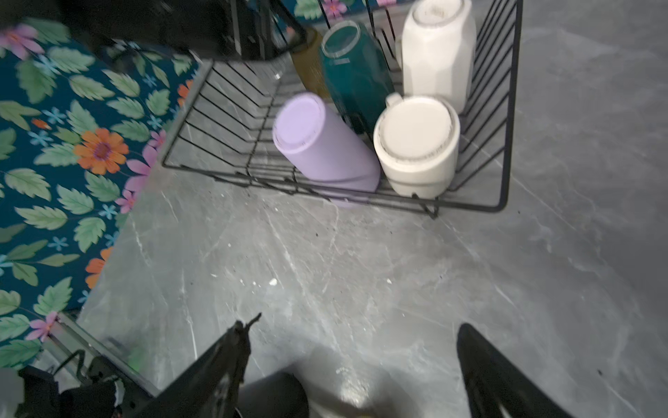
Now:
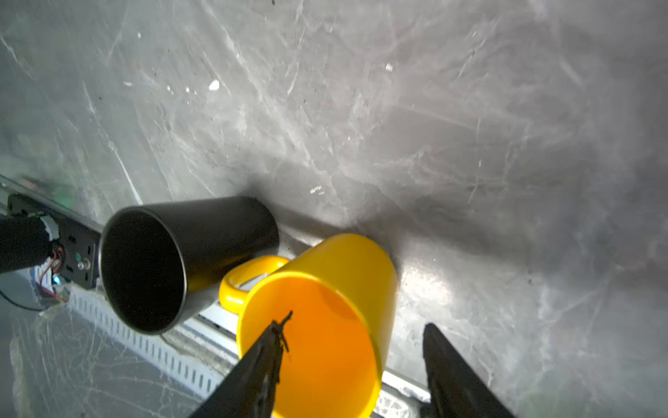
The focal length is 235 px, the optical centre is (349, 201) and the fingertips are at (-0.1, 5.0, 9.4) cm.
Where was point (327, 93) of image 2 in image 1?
[349, 294]
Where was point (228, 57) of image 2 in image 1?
[285, 264]
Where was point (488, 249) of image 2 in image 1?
out of view
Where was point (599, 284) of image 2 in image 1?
out of view
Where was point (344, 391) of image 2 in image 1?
out of view
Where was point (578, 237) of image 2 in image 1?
out of view
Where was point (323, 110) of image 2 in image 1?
[346, 306]
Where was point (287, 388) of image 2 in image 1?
out of view
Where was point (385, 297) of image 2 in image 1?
out of view
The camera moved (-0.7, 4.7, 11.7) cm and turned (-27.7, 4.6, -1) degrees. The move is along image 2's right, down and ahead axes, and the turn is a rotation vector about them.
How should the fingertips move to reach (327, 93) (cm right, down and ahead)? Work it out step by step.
Same point in image 1: (349, 294)
Lens distortion: small, but non-square pixels can throw off triangulation
Depth by eye ≈ 20.5 cm
Right of the camera ≈ -2.0 cm
Down from the camera ≈ -8.9 cm
From the fingertips = (right, down, depth) - fingertips = (-2.0, -8.9, 20.5) - (-0.1, 5.0, 9.4) = (-1.9, -13.9, 11.1) cm
Would closing now pinch that exact spot? no
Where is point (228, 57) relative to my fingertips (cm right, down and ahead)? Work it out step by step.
Same point in image 1: (285, 264)
Lens distortion: small, but non-square pixels can throw off triangulation
Depth by eye ≈ 23.0 cm
Right of the camera ≈ -11.9 cm
Down from the camera ≈ -13.2 cm
From the fingertips = (right, down, depth) - fingertips = (-11.9, -13.2, 23.0) - (-0.1, 5.0, 9.4) = (-11.8, -18.2, 13.6) cm
Would closing now pinch that exact spot? no
